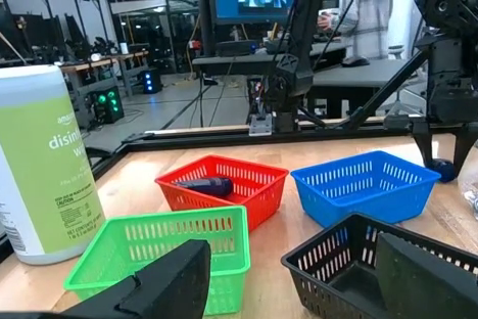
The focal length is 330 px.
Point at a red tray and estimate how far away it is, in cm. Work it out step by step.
Position in the image: (244, 172)
Edge pixels: (168, 173), (279, 203)
Size in the image = sqrt((279 - 168)^2 + (203 - 173)^2) = 115 px
Real size: about 16.9 cm
Depth = focal length * real size / size in the image = 330 * 16.9 / 115 = 48.5 cm
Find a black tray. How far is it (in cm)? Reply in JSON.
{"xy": [331, 264], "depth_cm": 33.6}
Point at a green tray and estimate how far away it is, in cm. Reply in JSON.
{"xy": [136, 238], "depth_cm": 37.7}
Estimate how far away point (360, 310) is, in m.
0.244
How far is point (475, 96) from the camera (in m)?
0.429
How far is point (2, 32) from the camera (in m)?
3.557
